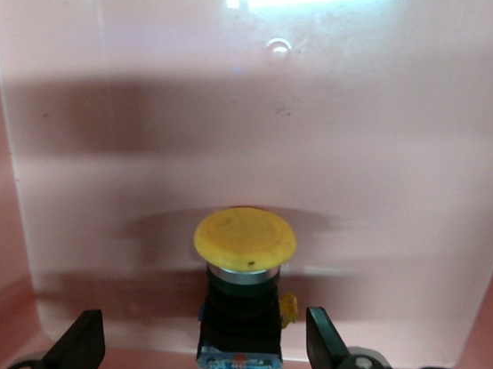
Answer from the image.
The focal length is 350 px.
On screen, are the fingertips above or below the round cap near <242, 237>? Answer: below
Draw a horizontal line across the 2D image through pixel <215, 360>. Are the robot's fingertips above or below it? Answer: above
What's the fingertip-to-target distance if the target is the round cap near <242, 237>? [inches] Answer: 2.3 in
